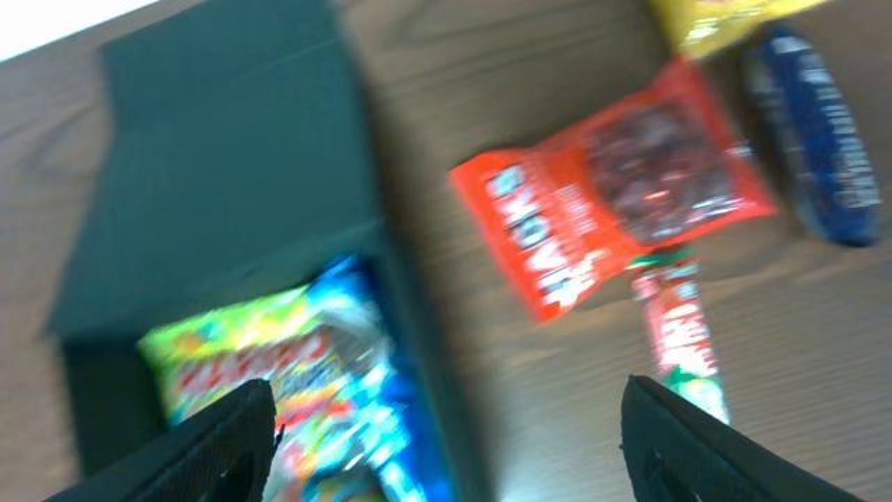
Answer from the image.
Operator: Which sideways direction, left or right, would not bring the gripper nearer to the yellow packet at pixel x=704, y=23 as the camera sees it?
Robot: left
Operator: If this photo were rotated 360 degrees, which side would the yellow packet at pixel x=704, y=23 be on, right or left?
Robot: right
